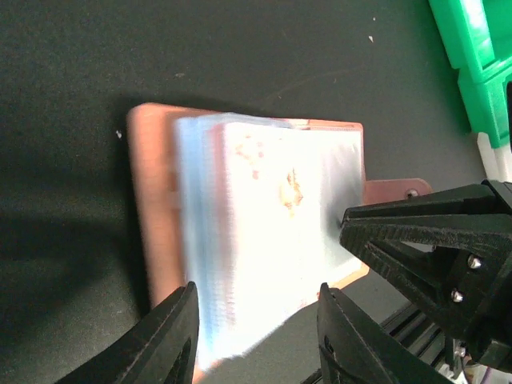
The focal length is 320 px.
To be in line with the blurred holder at [153, 193], the fingertips should slide 1.5 in left.
According to the wrist camera, the blurred holder at [153, 193] sits relative to the claw's center line at 0.9 in up.
Depth-wise, along the approach, the blurred holder at [153, 193] lies in front of the fingers by 1.1 in.
